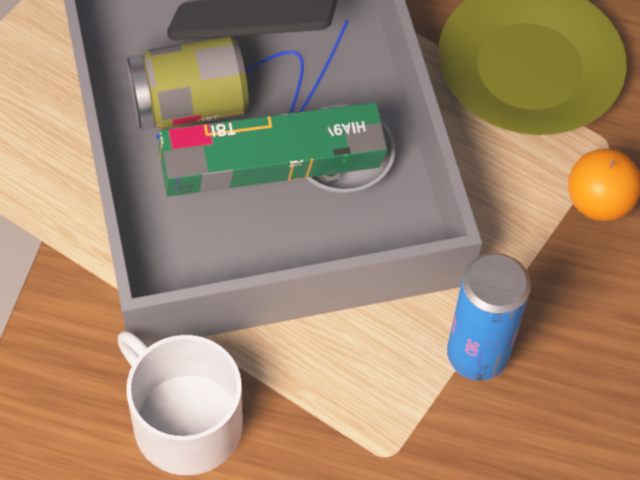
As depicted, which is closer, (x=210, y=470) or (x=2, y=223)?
(x=210, y=470)

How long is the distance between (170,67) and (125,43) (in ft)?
0.397

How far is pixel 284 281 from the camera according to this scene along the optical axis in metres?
1.285

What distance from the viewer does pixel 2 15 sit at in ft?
7.602

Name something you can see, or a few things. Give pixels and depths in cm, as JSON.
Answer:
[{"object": "phone", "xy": [249, 17], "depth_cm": 142.1}, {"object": "can", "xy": [487, 315], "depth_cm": 121.8}]

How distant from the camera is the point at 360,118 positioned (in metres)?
1.367

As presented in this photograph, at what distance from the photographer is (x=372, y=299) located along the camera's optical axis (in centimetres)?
135.1

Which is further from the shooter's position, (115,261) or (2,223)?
(2,223)

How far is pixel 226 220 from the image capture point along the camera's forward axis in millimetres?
1392

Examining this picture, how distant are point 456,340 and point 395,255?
85 millimetres

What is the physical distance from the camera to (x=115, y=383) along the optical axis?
1317mm

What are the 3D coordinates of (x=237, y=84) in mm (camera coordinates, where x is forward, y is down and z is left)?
(1386, -136, 72)

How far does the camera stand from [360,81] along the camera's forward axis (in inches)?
57.85

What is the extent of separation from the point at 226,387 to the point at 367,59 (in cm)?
36.2

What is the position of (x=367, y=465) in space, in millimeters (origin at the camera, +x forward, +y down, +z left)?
(1287, 184, -39)

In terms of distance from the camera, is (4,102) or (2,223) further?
(2,223)

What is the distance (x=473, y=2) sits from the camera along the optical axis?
59.03 inches

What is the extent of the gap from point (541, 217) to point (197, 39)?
0.364 metres
